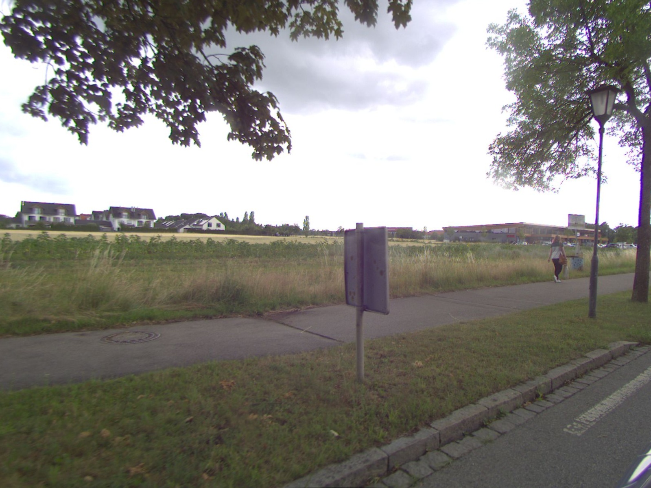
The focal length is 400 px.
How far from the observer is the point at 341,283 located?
33.7 ft

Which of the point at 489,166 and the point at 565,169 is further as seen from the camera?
the point at 565,169

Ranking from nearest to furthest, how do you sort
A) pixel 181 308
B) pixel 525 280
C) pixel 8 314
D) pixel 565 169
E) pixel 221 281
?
pixel 8 314 < pixel 181 308 < pixel 221 281 < pixel 565 169 < pixel 525 280

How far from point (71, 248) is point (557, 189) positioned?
2331cm

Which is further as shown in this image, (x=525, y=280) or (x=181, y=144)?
(x=525, y=280)

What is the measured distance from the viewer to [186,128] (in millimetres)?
4406

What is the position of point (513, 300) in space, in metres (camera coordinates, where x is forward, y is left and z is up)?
(9.79, -4.63, -1.33)

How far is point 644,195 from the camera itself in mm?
8938

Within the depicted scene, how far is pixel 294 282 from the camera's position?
9.46 metres

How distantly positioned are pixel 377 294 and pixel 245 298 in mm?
3432

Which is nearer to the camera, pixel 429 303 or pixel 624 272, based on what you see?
pixel 429 303

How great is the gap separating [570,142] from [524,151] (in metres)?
1.40

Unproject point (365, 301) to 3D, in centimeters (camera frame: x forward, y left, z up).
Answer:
(934, -95, -128)

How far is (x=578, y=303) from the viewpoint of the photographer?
28.9 ft

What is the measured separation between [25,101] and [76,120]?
20.6 inches

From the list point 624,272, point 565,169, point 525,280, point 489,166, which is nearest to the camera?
point 489,166

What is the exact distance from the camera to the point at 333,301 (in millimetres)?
9193

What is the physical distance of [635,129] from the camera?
34.1 ft

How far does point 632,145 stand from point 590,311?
710cm

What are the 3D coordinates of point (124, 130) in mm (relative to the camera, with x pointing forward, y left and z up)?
(4529, 2218, 1206)

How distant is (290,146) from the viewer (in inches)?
158

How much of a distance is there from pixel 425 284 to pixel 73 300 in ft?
28.5

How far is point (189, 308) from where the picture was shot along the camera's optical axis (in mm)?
7591
